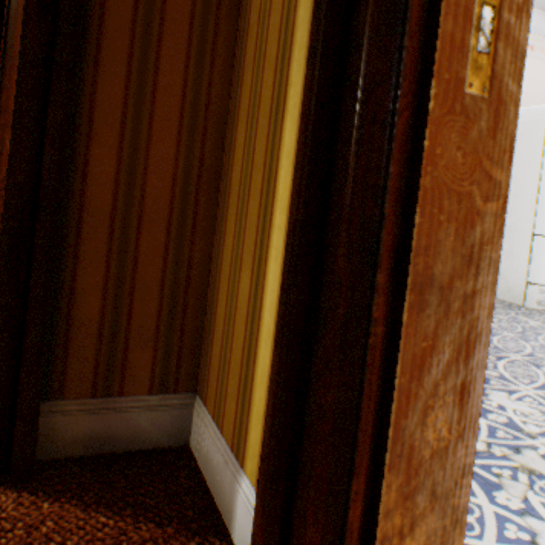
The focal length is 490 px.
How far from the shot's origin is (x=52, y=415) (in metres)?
1.43

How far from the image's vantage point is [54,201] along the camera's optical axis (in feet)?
4.04

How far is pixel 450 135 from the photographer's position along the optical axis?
2.35 ft

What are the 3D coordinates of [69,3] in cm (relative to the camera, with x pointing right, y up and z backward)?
(-50, 67, -115)

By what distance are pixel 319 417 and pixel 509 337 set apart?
3.10 meters

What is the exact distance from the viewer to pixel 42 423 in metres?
1.42

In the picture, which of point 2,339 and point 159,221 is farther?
point 159,221

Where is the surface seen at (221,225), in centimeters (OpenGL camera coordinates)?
(-15, 15, -146)

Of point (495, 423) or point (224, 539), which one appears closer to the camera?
point (224, 539)

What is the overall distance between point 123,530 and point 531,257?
4649mm

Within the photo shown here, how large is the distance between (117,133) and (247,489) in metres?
0.96

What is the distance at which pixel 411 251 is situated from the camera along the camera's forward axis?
0.73m

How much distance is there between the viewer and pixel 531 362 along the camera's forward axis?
2927 mm

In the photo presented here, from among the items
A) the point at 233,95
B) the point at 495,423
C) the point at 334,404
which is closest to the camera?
the point at 334,404

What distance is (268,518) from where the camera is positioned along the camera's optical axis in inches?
35.3

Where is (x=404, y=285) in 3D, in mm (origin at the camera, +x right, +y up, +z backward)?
(201, -16, -739)

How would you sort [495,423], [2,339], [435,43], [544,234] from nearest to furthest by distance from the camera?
[435,43], [2,339], [495,423], [544,234]

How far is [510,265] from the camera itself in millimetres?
4988

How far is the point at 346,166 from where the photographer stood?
0.76 m

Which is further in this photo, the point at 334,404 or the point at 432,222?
the point at 334,404

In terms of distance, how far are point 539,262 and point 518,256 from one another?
223mm

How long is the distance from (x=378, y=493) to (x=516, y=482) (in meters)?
1.04

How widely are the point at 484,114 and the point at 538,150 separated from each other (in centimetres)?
466
